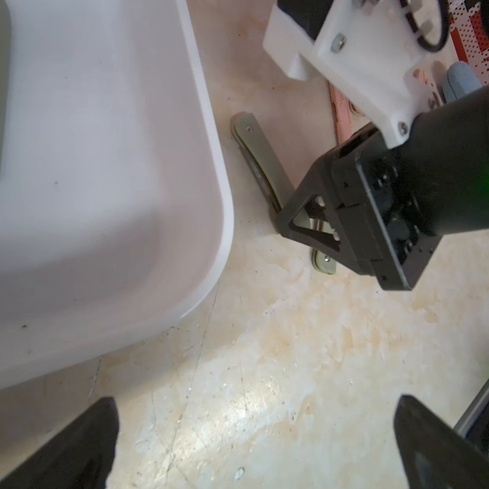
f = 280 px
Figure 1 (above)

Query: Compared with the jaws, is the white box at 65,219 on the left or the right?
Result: left
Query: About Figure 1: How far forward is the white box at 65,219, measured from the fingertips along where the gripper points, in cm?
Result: 8.0 cm
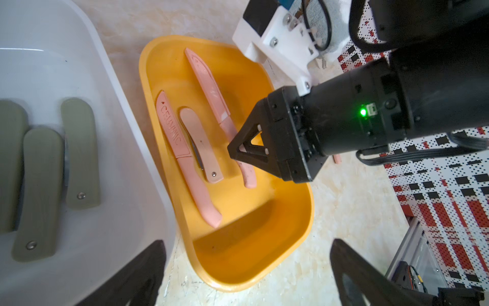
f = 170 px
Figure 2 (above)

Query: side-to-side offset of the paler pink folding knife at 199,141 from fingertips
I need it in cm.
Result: left: 6.1 cm
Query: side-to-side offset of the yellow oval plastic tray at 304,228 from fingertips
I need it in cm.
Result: right: 7.0 cm
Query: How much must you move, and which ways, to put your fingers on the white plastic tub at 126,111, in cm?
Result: left: 9.6 cm; up: 5.2 cm; forward: 7.4 cm
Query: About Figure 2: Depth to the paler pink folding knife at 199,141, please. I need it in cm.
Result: 22.6 cm
